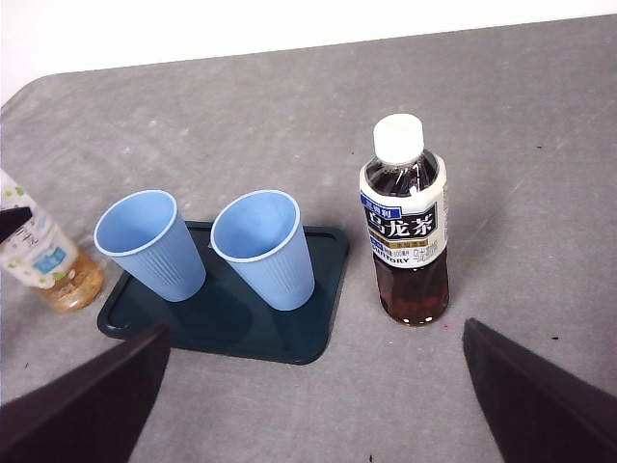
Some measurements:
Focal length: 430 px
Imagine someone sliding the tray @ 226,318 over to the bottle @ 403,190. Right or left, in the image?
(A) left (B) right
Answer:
B
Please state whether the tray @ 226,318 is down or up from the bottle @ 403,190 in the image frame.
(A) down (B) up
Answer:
A
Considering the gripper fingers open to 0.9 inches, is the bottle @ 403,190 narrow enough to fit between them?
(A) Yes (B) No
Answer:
B
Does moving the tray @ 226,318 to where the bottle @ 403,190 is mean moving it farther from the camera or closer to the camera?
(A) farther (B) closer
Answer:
B
